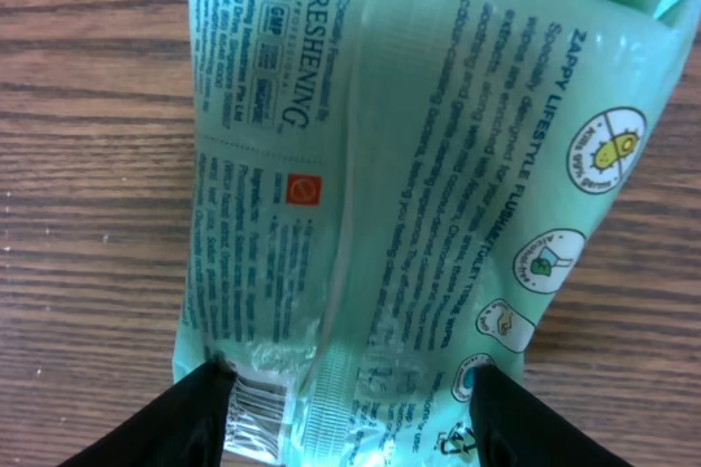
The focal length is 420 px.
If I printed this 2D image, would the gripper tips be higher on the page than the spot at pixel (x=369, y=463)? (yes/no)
Yes.
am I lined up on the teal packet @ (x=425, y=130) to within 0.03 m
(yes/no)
No.
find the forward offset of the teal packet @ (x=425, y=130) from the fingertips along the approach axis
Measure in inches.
0.2
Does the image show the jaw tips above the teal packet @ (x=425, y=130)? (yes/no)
No.
